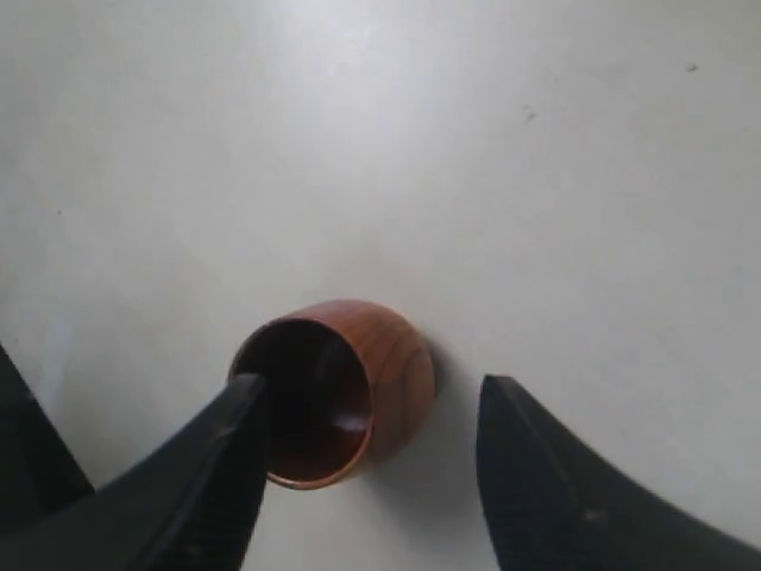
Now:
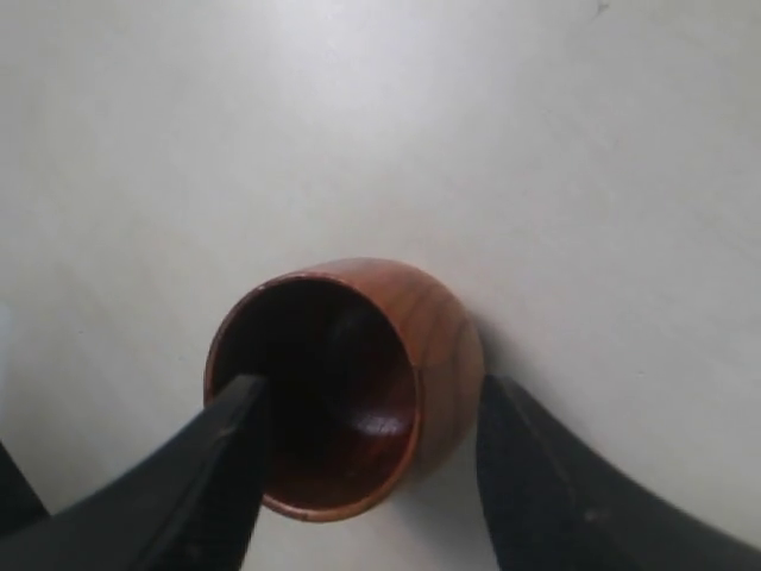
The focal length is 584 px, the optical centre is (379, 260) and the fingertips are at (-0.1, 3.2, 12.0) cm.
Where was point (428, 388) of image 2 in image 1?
[380, 399]
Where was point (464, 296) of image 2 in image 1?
[422, 330]
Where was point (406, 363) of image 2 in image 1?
[365, 381]
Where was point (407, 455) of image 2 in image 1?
[363, 445]
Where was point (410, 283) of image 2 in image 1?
[376, 322]
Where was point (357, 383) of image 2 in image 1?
[336, 392]
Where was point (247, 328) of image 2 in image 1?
[256, 355]
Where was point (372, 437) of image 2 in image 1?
[342, 432]
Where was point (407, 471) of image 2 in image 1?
[359, 455]
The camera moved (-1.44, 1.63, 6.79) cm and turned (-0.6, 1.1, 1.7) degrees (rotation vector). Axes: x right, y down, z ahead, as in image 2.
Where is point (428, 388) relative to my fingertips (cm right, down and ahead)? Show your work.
In image 1: (380, 399)
Lens distortion: small
Without the rotation = (380, 399) rotated by (0.6, -1.1, -1.7) degrees = (373, 393)
Parallax in x = 373 - 428 = -55 px
Pixels from centre = 373 - 379 = -6 px
Depth = (focal length × move right - pixels from centre × move ahead) / parallax = (584 × (-1.44) - (-6) × 6.79) / (-55) = (-840.96 - (-40.74)) / (-55) = -800.22 / (-55) = 14.5 cm
Right of the camera = (x - centre x) × depth / focal length = (428 - 379) × 14.5 / 584 = 1.2 cm
Down from the camera = (y - centre y) × depth / focal length = (388 - 260) × 14.5 / 584 = 3.2 cm
Offset = (right, down, depth) - fingertips = (1.2, 3.2, 14.5) - (-0.1, 3.2, 12.0) = (1.3, 0.0, 2.5) cm
If I closed now, would that point be between the fingertips? no
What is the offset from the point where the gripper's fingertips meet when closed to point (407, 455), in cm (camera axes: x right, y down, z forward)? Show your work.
In image 1: (363, 445)
Lens distortion: small
Without the rotation = (363, 445) rotated by (0.6, -1.1, -1.7) degrees = (357, 439)
Parallax in x = 357 - 407 = -50 px
Pixels from centre = 357 - 379 = -22 px
Depth = (focal length × move right - pixels from centre × move ahead) / parallax = (584 × (-1.44) - (-22) × 6.79) / (-50) = (-840.96 - (-149.38)) / (-50) = -691.58 / (-50) = 13.8 cm
Right of the camera = (x - centre x) × depth / focal length = (407 - 379) × 13.8 / 584 = 0.7 cm
Down from the camera = (y - centre y) × depth / focal length = (455 - 260) × 13.8 / 584 = 4.6 cm
Offset = (right, down, depth) - fingertips = (0.7, 4.6, 13.8) - (-0.1, 3.2, 12.0) = (0.8, 1.4, 1.8) cm
If I closed now, would that point be between the fingertips? no
